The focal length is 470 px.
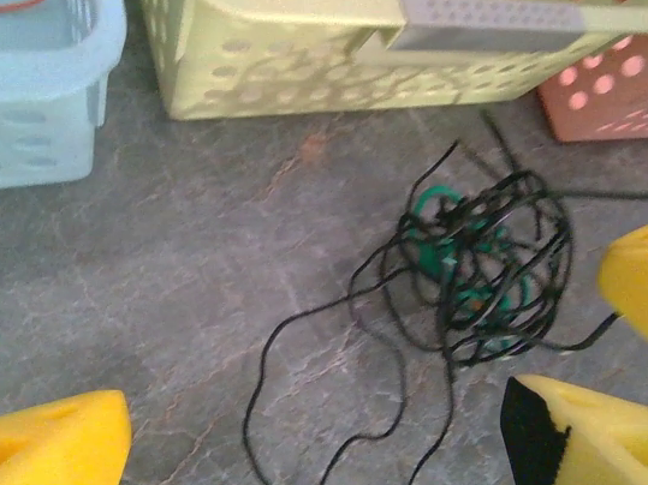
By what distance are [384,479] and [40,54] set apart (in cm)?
17.5

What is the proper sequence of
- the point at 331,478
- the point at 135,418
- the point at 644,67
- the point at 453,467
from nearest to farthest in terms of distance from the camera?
the point at 135,418 → the point at 331,478 → the point at 453,467 → the point at 644,67

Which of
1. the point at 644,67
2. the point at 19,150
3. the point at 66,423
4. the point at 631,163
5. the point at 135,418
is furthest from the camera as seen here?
the point at 631,163

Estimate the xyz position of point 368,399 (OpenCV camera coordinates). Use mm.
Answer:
(17, 61, 187)

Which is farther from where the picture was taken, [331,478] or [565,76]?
[565,76]

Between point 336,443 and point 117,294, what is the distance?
9.6 cm

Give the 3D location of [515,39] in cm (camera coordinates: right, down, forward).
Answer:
(6.4, -6.8, 15.6)

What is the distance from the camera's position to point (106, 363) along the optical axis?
15.3 centimetres

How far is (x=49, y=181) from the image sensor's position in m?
0.15

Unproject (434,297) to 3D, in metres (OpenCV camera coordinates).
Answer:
(0.049, 0.024, 0.212)

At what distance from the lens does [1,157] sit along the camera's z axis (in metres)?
0.13

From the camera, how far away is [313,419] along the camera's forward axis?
0.578ft

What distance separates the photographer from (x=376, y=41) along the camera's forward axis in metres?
0.15

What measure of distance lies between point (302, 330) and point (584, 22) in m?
0.15

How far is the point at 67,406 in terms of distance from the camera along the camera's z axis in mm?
81

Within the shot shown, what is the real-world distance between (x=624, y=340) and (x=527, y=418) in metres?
0.21

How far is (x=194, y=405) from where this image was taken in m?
0.16

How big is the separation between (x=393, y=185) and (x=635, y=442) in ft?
0.52

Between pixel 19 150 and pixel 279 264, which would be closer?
pixel 19 150

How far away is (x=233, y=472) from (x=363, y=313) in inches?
2.99

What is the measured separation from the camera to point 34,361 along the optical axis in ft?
0.48

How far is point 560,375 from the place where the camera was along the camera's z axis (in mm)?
229

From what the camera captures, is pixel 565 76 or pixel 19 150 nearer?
pixel 19 150
